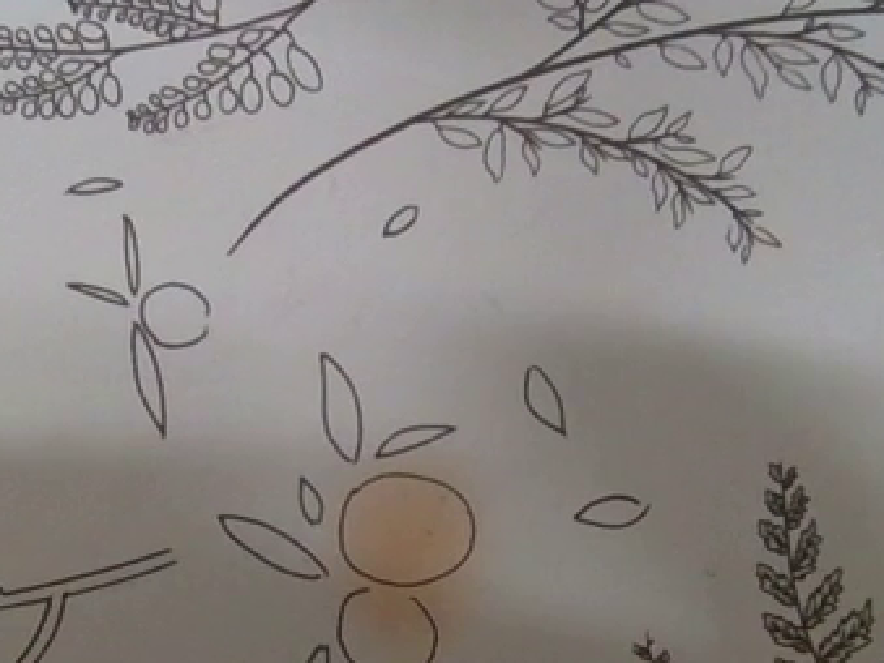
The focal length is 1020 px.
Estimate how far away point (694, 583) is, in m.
0.096
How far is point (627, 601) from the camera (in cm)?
9.6
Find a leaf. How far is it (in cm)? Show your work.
Position in the image: (259, 539)
Edges: (220, 521), (325, 573)
Span in the image = sqrt((325 - 220)^2 + (573 - 521)^2) = 117 px
Actual span ≈ 1.1 cm
Depth = focal length * actual span / span in the image = 1020 * 1.1 / 117 = 9.6 cm
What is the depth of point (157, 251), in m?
0.099
